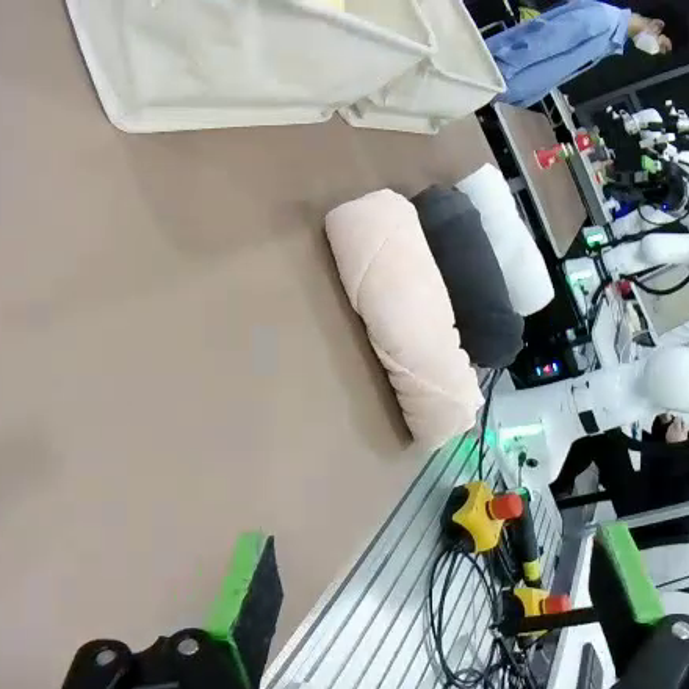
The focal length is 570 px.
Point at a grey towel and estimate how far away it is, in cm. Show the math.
Pixel: (487, 324)
Endpoints: (442, 188), (503, 365)
Size in the image = √((503 - 442)² + (365 - 188)²) = 187 px
Physical size ≈ 20.6 cm
Depth = focal length · physical size / size in the image = 570 · 20.6 / 187 = 62.8 cm
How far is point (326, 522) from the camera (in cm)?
37.3
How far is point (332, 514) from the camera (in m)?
0.379
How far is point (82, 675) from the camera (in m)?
0.083
